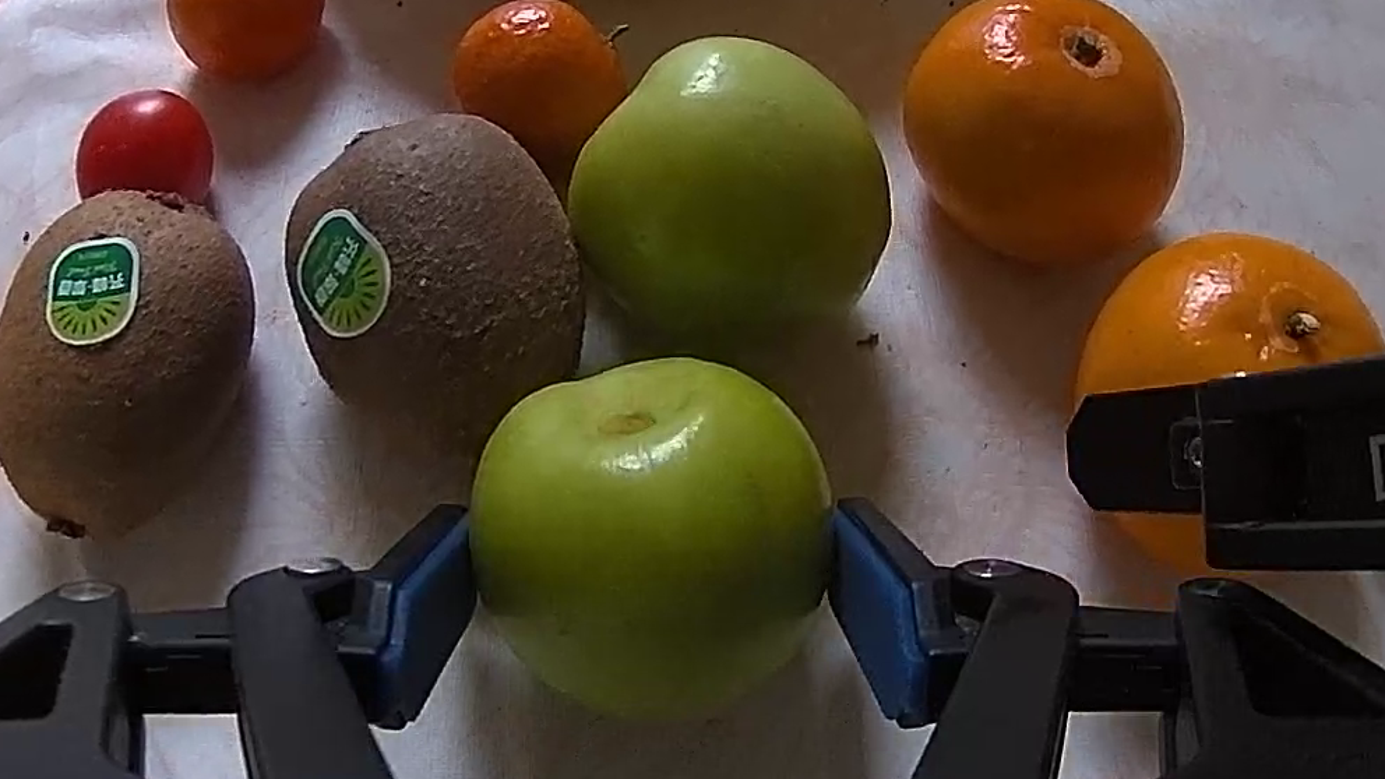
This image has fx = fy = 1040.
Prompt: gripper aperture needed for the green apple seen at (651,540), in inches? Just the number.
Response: 1.9

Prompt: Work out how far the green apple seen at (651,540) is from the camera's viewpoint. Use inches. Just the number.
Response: 4.9

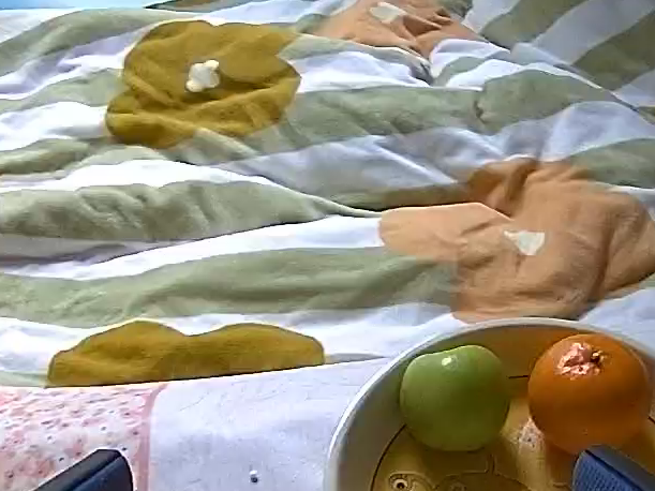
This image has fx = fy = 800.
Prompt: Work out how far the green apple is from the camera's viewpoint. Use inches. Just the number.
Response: 14.7

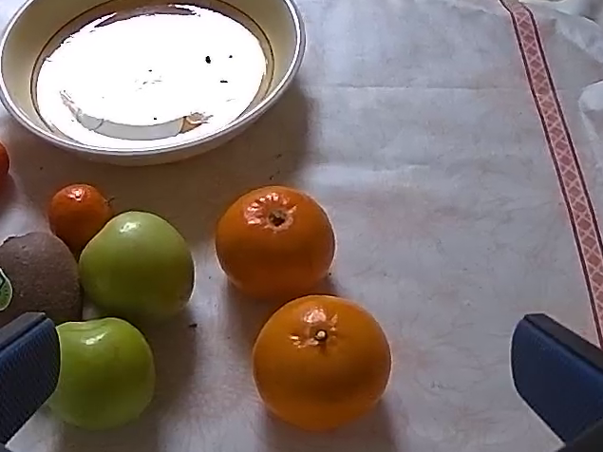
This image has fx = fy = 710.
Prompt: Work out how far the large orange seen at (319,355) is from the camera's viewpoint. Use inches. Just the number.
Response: 11.6

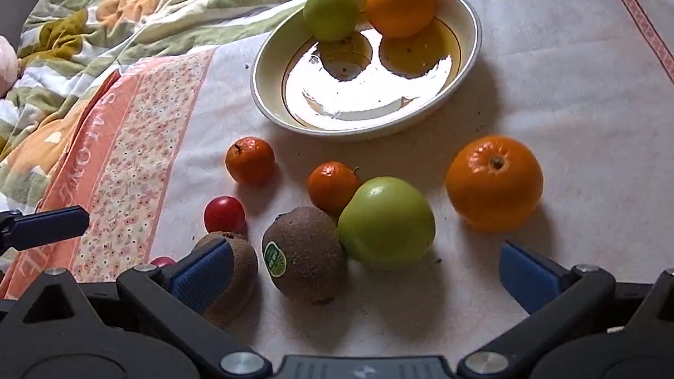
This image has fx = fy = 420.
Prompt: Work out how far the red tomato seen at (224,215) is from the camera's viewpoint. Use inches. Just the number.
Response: 11.4

